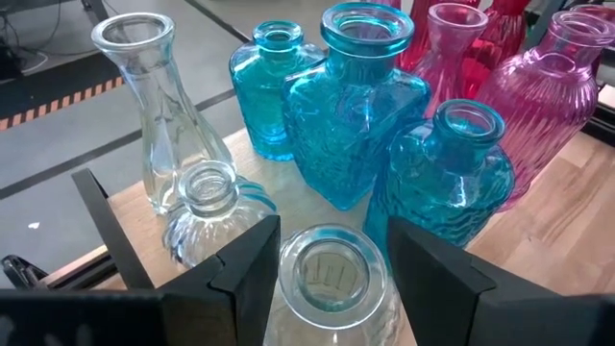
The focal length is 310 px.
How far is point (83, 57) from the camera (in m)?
2.19
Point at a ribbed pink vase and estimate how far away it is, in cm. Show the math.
Position in the image: (539, 89)
Endpoints: (500, 66), (576, 132)
Size in pixels = sqrt((576 - 500)**2 + (132 - 66)**2) = 101 px
Real size ~ 5.7 cm
Distance from the camera = focal length * real size / size in pixels = 310 * 5.7 / 101 = 17.5 cm
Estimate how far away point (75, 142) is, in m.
1.65
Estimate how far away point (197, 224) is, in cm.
15.5
